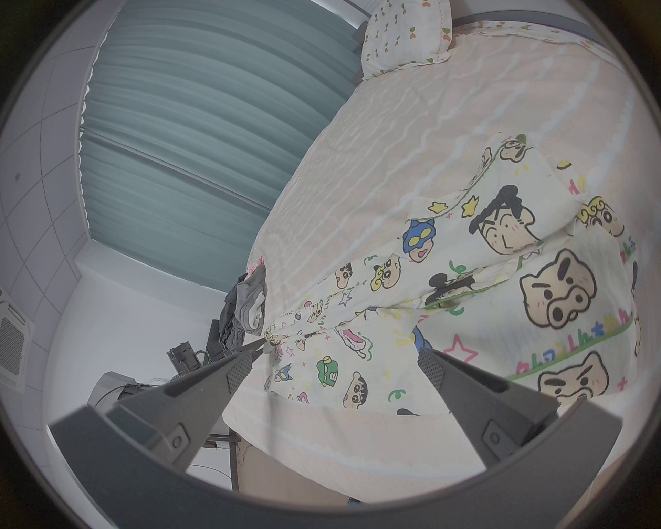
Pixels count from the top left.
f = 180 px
More than 20 inches between the camera and pixel x=392, y=149?
a: Yes
b: No
=> b
Would pixel x=347, y=337 be farther from the viewpoint than pixel x=380, y=180?
a: No
b: Yes
=> a
Ranking pixel x=206, y=293 and pixel x=288, y=299 by distance from the camera, which comes out farther?
a: pixel x=288, y=299
b: pixel x=206, y=293
=> b
i need the depth for pixel x=226, y=289
a: 59.0 inches
b: 94.5 inches
c: 242.3 inches
d: 151.3 inches
=> b
What's the range from the camera to pixel x=285, y=127?
a: 45.1 inches
b: 92.5 inches
c: 64.6 inches
=> a
